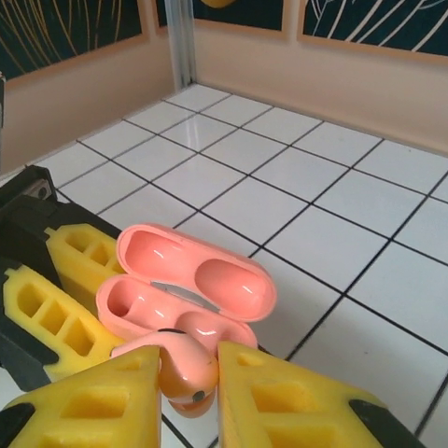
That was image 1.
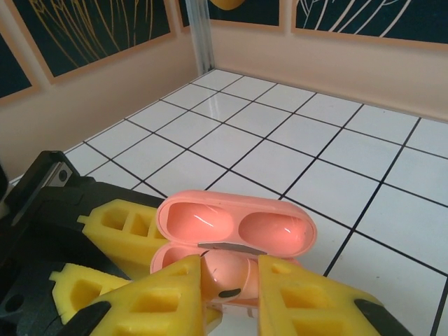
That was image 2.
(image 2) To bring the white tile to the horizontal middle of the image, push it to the left.
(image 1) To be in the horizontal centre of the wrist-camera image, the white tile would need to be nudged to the left.
